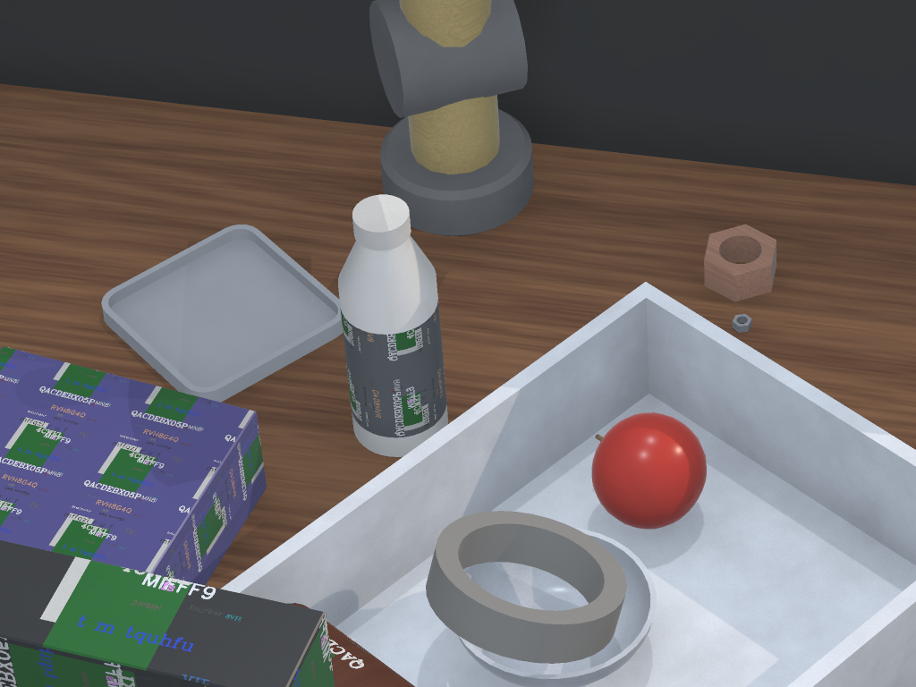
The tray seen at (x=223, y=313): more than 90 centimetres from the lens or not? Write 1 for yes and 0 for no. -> 1
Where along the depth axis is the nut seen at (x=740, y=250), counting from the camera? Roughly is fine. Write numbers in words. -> two hundred seven centimetres
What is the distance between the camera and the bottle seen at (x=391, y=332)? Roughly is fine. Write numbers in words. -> one hundred ninety-one centimetres
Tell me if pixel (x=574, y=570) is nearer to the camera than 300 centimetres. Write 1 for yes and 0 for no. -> 1
